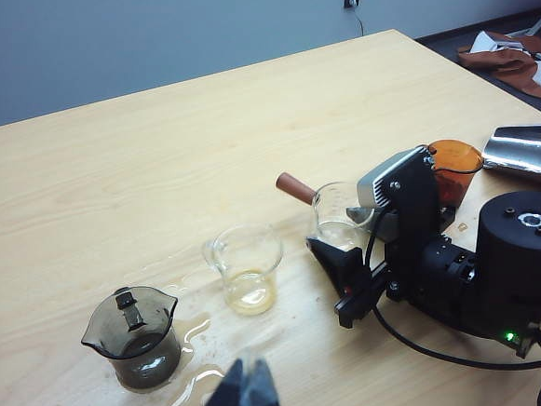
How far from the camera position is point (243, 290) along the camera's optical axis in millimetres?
399

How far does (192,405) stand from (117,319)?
8.9 centimetres

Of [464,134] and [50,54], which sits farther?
[50,54]

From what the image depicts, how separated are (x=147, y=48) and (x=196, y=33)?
213 mm

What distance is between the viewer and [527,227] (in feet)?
0.804

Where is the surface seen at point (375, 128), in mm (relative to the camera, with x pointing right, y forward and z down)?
(147, 587, -104)

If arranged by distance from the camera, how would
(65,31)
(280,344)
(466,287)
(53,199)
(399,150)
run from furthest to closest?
(65,31) > (399,150) > (53,199) > (280,344) > (466,287)

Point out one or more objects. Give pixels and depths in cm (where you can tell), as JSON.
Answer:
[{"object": "clear flared cup", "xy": [248, 267]}, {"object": "tabletop", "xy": [169, 151], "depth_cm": 55.6}]

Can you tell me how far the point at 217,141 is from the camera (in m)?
0.571

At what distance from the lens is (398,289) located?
1.149 feet

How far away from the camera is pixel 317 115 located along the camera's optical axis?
0.612 m

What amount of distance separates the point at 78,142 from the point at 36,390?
1.087 feet

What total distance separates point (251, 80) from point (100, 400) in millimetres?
510

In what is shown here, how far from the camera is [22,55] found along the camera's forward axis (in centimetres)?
154.6

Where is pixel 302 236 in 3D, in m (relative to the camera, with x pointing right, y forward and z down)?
(0.034, 0.447, 0.036)

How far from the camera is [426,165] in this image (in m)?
0.332

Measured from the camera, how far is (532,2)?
2723 millimetres

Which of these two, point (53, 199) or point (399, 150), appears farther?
point (399, 150)
